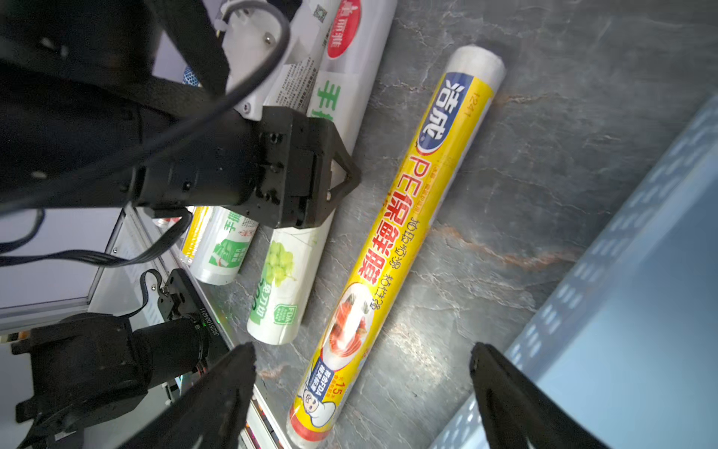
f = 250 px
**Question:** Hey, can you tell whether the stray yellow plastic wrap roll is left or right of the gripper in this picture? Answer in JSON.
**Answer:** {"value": "right"}

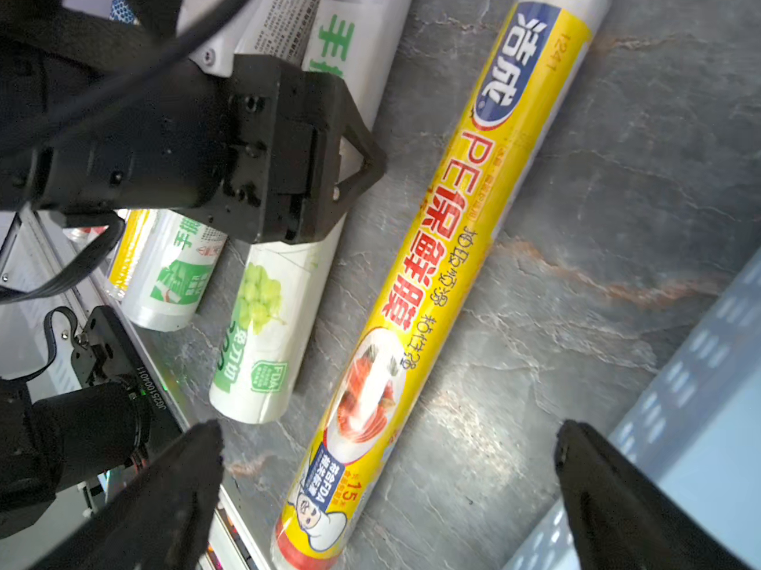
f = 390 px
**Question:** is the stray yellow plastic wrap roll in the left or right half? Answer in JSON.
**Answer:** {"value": "right"}

